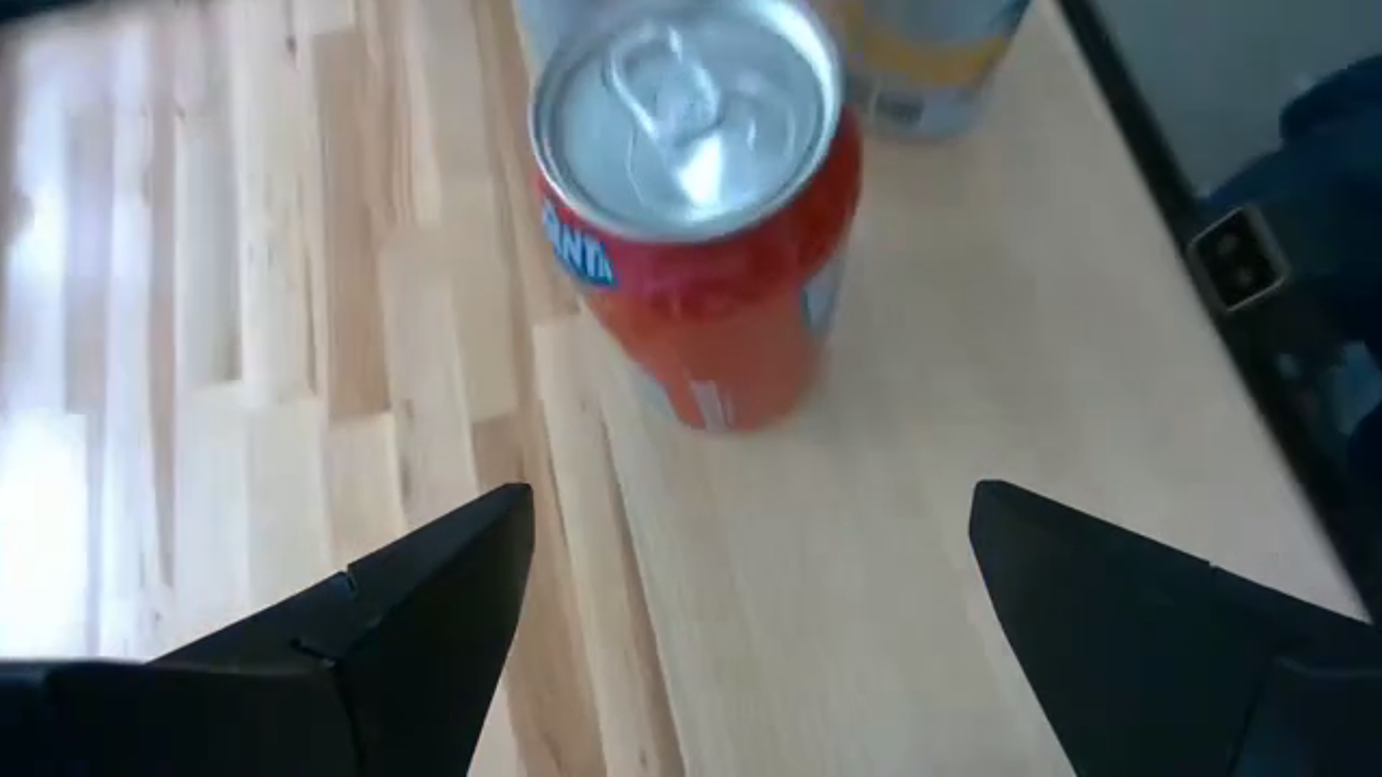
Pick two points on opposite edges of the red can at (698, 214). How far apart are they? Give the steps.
Actual span ≈ 5.7 cm
Edges: (543, 214), (851, 214)
Span in pixels = 851 − 543 = 308 px
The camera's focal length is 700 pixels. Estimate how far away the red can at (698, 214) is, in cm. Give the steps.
Distance = focal length × actual span ÷ span in pixels = 700 × 5.7 ÷ 308 = 13.0 cm
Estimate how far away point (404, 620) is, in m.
0.07
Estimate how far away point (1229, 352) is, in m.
0.36
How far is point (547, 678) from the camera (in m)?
0.35
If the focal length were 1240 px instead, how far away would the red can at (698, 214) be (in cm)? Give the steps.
Distance = focal length × actual span ÷ span in pixels = 1240 × 5.7 ÷ 308 = 22.9 cm
